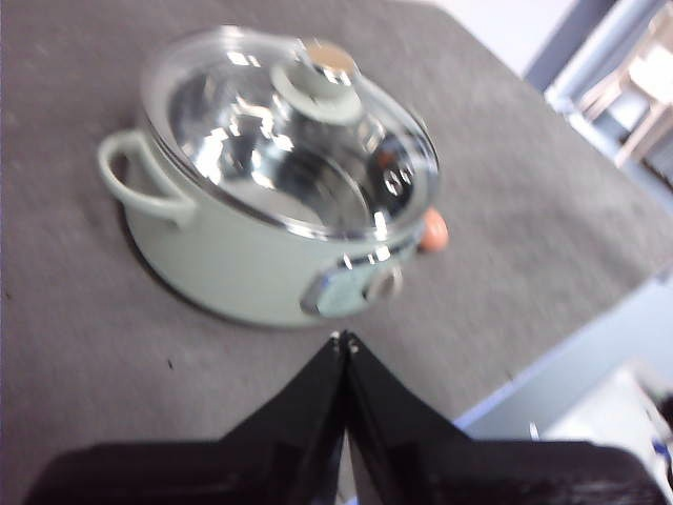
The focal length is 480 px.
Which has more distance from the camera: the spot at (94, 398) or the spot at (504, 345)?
the spot at (504, 345)
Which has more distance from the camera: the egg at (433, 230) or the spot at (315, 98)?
the egg at (433, 230)
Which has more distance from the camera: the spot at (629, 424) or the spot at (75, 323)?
the spot at (629, 424)
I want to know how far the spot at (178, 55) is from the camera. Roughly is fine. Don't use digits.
thirty-six centimetres
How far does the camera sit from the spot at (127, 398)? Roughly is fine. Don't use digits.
thirty-three centimetres
